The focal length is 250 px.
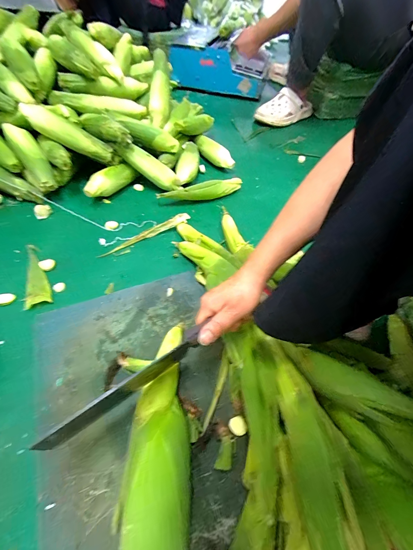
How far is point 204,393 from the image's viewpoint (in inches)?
15.18

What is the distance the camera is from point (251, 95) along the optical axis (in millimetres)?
1215

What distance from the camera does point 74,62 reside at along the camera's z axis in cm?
65.7

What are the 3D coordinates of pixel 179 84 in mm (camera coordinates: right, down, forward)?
(-130, -921, 1200)

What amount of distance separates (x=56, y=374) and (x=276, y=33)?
1.50 metres

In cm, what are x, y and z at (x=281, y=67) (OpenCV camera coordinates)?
(41.8, -115.7, 138.2)

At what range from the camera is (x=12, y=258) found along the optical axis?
0.54 meters

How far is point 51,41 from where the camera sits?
72.1 centimetres

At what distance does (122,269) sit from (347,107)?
1.19m

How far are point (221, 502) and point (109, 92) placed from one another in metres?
0.95

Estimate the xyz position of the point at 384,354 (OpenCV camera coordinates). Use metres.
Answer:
(0.312, 0.139, 0.434)

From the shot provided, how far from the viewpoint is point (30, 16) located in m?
0.82

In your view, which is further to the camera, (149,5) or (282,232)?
(149,5)

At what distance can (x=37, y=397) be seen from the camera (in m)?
0.37

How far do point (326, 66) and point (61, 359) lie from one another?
1.31m

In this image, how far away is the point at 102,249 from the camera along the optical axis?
0.57 meters

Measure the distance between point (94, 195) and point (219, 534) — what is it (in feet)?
2.25

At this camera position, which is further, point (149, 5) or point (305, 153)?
point (149, 5)

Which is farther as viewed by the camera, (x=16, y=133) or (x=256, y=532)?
(x=16, y=133)

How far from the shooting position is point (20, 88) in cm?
62.0

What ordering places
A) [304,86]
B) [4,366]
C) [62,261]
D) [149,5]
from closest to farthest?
[4,366] → [62,261] → [304,86] → [149,5]

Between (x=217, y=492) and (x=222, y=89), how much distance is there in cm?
148.9

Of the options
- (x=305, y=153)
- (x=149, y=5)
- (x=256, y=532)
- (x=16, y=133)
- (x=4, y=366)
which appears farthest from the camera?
(x=149, y=5)
